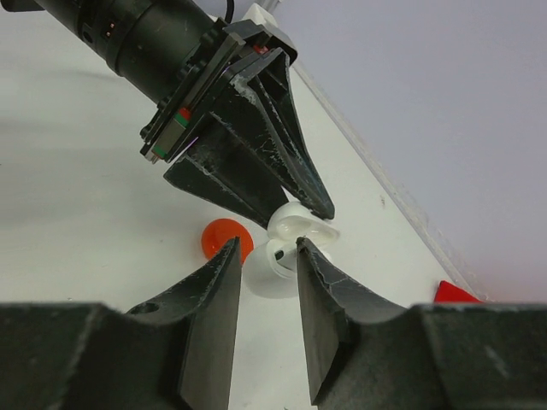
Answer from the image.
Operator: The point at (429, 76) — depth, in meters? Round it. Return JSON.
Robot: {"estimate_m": 0.51}
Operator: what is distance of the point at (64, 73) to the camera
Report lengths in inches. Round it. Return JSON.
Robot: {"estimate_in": 13}
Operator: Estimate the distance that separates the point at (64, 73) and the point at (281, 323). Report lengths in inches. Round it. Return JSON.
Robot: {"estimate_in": 13}
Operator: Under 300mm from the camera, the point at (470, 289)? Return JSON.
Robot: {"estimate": false}
